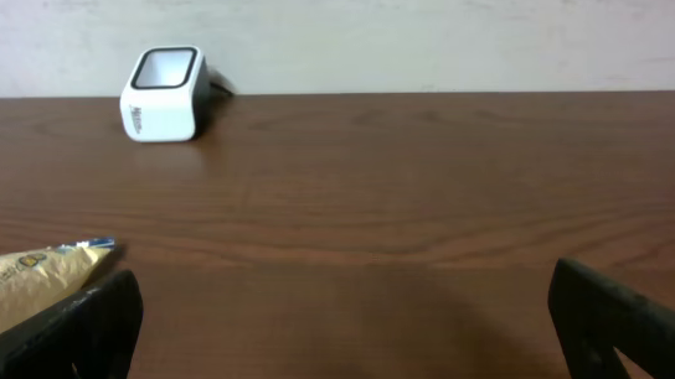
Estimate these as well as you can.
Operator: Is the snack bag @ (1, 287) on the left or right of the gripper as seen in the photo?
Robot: left
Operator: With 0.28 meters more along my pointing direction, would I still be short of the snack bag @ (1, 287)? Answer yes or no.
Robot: No.
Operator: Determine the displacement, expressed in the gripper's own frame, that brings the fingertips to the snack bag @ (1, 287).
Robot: Left by 0.213 meters, down by 0.111 meters, forward by 0.122 meters.
